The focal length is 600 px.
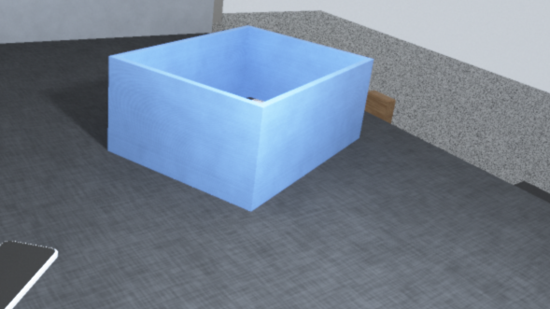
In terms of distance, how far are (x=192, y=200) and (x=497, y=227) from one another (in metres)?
0.488

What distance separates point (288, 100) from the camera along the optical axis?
35.69 inches

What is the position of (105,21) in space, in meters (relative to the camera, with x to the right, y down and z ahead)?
(-0.469, -0.370, 1.666)

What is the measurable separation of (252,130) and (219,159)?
0.083m

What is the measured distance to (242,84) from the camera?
1.333 meters

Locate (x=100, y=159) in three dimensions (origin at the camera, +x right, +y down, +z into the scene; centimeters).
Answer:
(-29.2, 0.7, 101.9)

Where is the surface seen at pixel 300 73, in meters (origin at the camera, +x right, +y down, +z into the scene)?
(0.053, -0.170, 1.251)

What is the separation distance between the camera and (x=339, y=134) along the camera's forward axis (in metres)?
1.134

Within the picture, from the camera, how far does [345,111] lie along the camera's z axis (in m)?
1.125

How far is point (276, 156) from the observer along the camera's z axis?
934 mm

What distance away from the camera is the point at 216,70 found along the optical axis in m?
1.230

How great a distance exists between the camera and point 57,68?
4.615 ft

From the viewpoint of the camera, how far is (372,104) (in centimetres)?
186.5

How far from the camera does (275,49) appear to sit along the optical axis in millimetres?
1266
